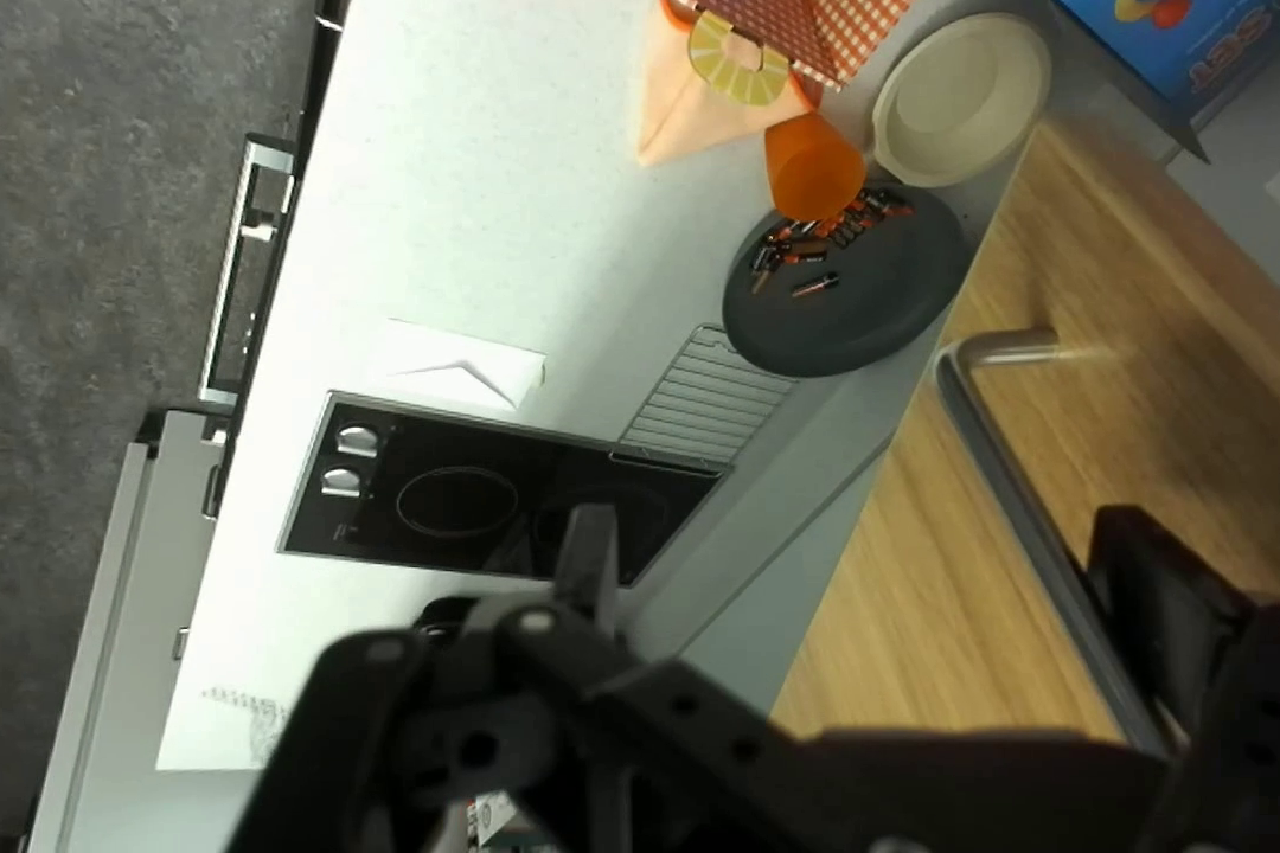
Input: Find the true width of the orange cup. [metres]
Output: 0.08
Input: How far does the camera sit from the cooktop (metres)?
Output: 1.20
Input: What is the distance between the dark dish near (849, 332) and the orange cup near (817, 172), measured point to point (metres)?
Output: 0.27
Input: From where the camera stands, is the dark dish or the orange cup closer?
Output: orange cup
